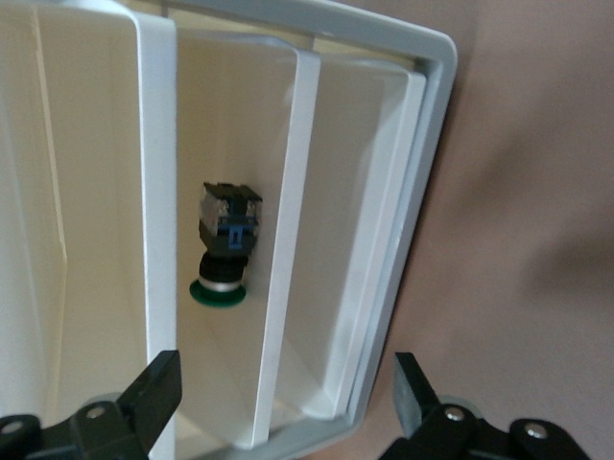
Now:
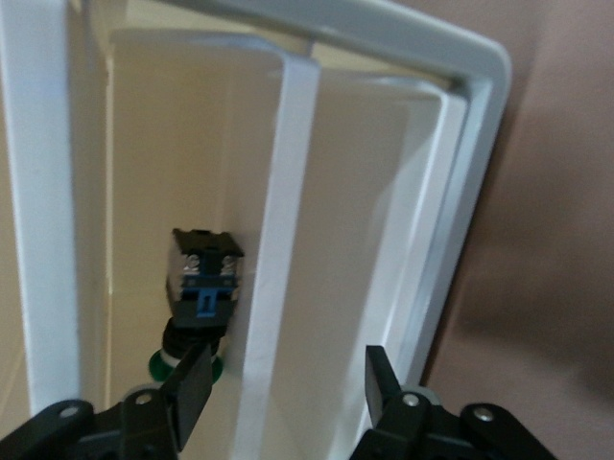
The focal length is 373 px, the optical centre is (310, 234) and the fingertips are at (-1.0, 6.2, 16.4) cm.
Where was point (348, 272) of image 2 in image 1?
[340, 214]
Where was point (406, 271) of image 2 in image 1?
[383, 210]
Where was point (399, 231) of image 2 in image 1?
[379, 178]
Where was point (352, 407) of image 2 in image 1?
[343, 329]
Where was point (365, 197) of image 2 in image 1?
[352, 153]
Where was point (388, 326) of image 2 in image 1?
[371, 255]
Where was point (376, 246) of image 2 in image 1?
[362, 191]
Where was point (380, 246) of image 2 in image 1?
[365, 191]
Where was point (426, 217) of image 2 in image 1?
[398, 165]
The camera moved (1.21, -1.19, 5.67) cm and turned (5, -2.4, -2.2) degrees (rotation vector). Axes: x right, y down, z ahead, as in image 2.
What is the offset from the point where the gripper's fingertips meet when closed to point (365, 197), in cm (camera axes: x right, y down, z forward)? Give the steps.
In image 1: (352, 153)
Lens distortion: small
Corrected for the turn = (352, 153) rotated by (-5, 2.4, 2.2) degrees = (370, 188)
Parallax in y = 188 - 197 = -9 px, too small to triangulate
Depth by eye ≈ 19.2 cm
Right of the camera = (x - centre x) × depth / focal length = (365 - 310) × 19.2 / 373 = 2.8 cm
Down from the camera = (y - centre y) × depth / focal length = (197 - 234) × 19.2 / 373 = -1.9 cm
Offset = (right, down, depth) - fingertips = (2.8, -1.9, 19.2) - (-1.0, 6.2, 16.4) = (3.8, -8.1, 2.8) cm
Would the fingertips close on that exact spot? no
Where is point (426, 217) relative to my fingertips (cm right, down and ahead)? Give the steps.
In image 1: (398, 165)
Lens distortion: small
Corrected for the turn = (398, 165) rotated by (-5, 2.4, 2.2) degrees = (415, 201)
Parallax in y = 201 - 217 = -16 px
Pixels from centre = 201 - 234 = -33 px
Depth = (focal length × move down - pixels from centre × move ahead) / parallax = (373 × (-1.19) - (-33) × 5.67) / (-16) = (-443.87 - (-187.11)) / (-16) = -256.76 / (-16) = 16.0 cm
Right of the camera = (x - centre x) × depth / focal length = (426 - 310) × 16.0 / 373 = 5.0 cm
Down from the camera = (y - centre y) × depth / focal length = (217 - 234) × 16.0 / 373 = -0.7 cm
Offset = (right, down, depth) - fingertips = (5.0, -0.7, 16.0) - (-1.0, 6.2, 16.4) = (6.0, -6.9, -0.4) cm
Would the fingertips close on that exact spot? no
